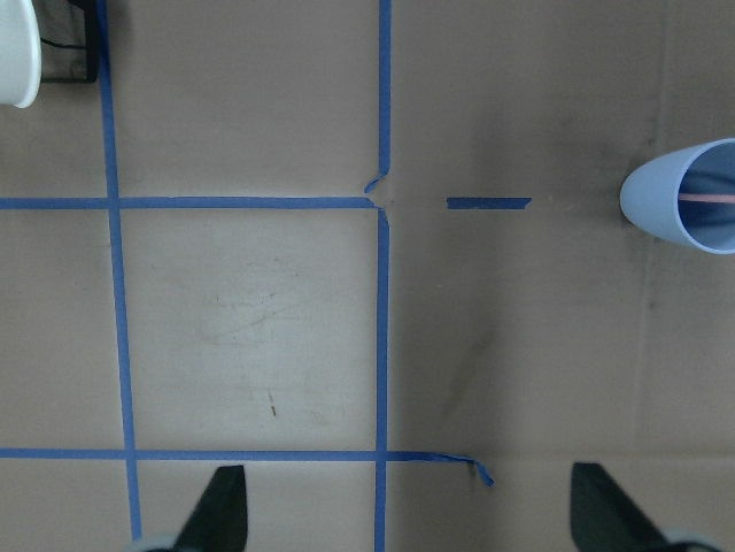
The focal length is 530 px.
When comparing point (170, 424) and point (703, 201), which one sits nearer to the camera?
point (703, 201)

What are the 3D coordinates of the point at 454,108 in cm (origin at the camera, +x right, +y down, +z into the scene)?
(7.0, -14.3, 45.7)

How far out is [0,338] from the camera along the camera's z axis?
492 millimetres

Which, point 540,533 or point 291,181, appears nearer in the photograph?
point 291,181

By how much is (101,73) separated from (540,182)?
0.391 metres

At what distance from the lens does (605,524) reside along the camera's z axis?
0.405ft

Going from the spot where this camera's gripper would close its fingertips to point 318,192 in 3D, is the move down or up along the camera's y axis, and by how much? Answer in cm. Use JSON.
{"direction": "up", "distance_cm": 13.1}

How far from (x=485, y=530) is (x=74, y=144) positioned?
522 mm

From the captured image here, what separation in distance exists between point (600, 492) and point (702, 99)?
44.7 centimetres

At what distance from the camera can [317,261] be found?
1.568 ft

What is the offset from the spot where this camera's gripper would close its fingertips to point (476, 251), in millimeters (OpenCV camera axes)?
(81, -80, 315)

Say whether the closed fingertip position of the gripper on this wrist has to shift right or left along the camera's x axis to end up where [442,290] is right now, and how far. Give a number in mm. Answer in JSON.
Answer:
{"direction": "right", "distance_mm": 52}

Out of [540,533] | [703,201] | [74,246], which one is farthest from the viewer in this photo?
[540,533]

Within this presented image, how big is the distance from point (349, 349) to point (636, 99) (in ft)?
1.090

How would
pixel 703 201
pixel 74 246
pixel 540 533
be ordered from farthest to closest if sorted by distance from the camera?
1. pixel 540 533
2. pixel 74 246
3. pixel 703 201

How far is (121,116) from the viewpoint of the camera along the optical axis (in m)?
0.460

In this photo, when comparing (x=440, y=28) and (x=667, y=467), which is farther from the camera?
(x=667, y=467)

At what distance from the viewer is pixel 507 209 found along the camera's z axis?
47.0 centimetres

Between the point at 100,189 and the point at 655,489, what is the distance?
58.6 centimetres

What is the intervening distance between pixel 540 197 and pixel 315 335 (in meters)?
0.236

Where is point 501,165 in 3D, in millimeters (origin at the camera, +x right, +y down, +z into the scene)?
(112, -96, 463)

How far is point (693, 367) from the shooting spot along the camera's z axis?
1.608 feet

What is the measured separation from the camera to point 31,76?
36.1 cm

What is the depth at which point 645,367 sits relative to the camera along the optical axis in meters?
0.491

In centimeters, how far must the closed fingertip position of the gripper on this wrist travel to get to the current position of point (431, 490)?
38.4

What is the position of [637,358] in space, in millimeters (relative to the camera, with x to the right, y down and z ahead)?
(245, 76, 489)

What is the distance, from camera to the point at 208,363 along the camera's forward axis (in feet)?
1.620
